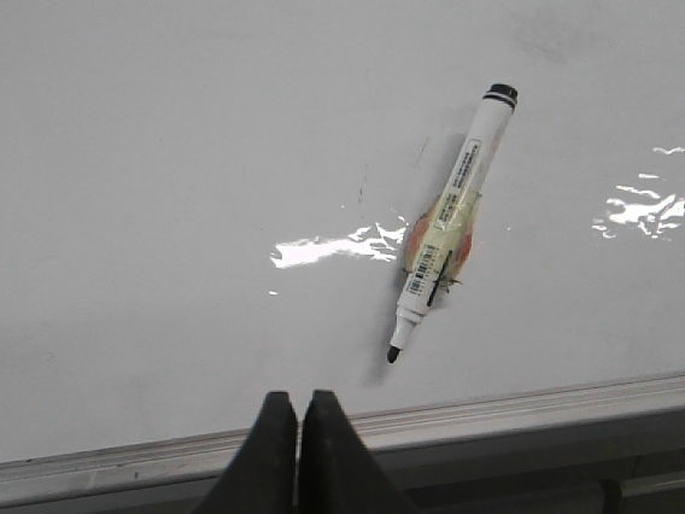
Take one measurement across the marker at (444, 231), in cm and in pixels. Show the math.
True span ≈ 13.8 cm
Opposite edges: (392, 362), (503, 85)
Span in the image = √((503 - 392)² + (362 - 85)²) = 298 px
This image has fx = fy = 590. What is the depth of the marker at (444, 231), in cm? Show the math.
Depth = focal length · true span / span in the image = 590 · 13.8 / 298 = 27.3 cm
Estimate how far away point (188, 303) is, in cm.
28.3
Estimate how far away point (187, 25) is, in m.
0.287
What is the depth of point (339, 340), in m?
0.290
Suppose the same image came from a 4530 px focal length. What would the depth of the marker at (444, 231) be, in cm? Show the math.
Depth = focal length · true span / span in the image = 4530 · 13.8 / 298 = 209.8 cm
